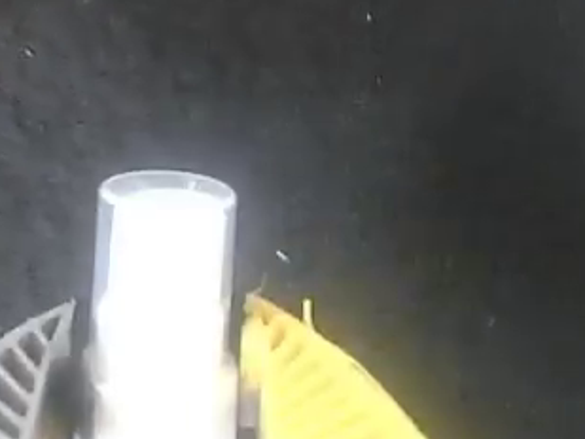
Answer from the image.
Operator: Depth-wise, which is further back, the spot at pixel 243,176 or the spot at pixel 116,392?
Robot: The spot at pixel 243,176
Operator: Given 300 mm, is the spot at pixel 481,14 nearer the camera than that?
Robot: Yes
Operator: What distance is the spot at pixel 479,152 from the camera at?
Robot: ~201 mm
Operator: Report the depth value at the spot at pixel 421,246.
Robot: ~205 mm
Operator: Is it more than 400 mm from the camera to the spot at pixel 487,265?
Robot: No
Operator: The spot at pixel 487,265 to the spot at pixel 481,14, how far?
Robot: ~57 mm
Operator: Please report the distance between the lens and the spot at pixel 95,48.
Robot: ~203 mm
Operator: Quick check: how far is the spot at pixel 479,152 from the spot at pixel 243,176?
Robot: ~54 mm
